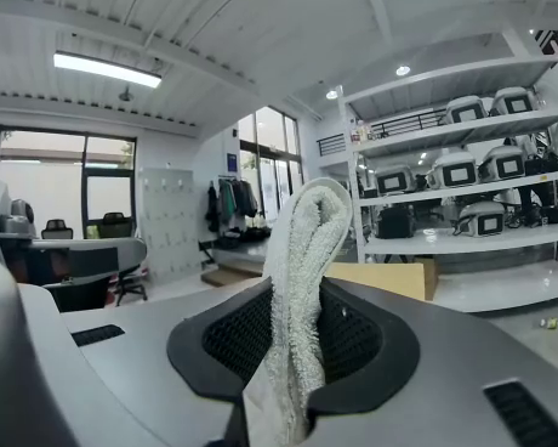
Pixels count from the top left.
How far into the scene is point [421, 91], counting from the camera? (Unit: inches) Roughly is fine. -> 38 in
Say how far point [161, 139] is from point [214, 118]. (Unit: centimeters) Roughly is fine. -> 111 cm
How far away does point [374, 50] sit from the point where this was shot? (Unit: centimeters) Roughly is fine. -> 125 cm
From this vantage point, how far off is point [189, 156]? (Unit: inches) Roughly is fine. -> 136 in
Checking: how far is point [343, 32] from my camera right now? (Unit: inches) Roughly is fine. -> 49 in
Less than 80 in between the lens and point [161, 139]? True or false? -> False
